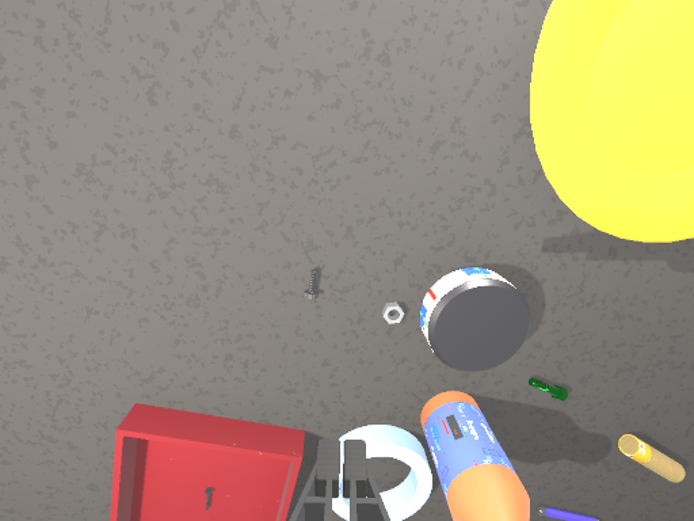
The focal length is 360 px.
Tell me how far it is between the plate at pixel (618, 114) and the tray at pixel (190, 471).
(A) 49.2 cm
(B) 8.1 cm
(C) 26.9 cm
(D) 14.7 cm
(A) 49.2 cm
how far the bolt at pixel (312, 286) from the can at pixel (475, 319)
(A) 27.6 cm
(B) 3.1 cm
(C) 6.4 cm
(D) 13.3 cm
(D) 13.3 cm
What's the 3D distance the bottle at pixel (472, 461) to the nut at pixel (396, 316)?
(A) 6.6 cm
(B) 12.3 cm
(B) 12.3 cm
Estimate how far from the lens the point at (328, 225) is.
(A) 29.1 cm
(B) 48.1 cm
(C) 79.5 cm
(A) 29.1 cm
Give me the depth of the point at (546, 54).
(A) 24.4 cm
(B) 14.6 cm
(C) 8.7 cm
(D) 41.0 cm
(A) 24.4 cm
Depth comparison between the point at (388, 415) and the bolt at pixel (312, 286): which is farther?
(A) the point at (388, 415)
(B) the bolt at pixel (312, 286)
(A) the point at (388, 415)
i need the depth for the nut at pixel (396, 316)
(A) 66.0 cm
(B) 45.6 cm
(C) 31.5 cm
(C) 31.5 cm
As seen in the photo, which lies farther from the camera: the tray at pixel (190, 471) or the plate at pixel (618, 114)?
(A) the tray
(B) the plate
(A) the tray
